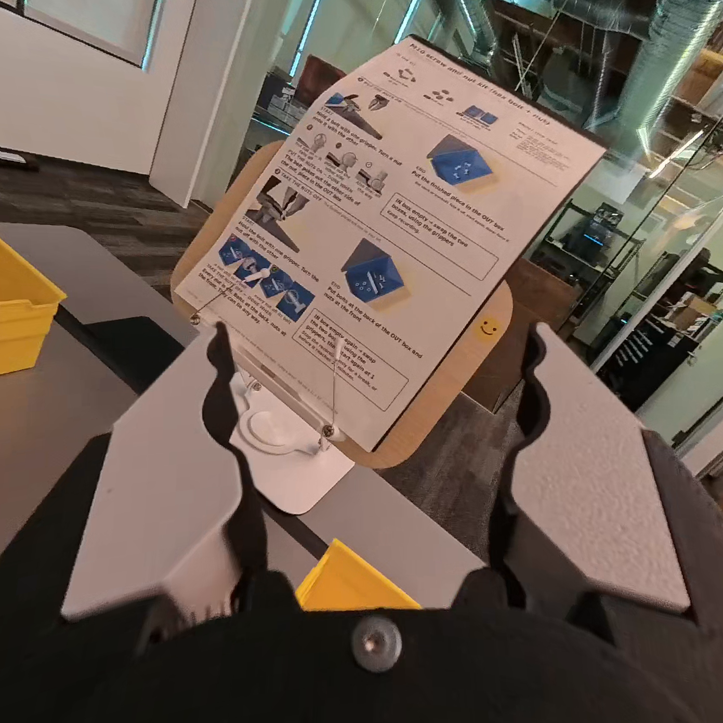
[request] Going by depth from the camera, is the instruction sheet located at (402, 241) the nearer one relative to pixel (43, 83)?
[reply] yep
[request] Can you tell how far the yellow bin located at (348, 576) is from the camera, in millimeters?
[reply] The depth is 357 mm.
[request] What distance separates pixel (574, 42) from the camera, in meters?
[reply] It's roughly 4.757 m from the lens.
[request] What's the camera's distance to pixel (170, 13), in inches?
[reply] Around 109.1 in.
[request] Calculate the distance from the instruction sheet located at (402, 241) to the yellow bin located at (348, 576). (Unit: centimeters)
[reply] I get 31.2 cm.
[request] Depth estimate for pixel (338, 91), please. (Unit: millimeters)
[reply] Estimated at 462 mm.
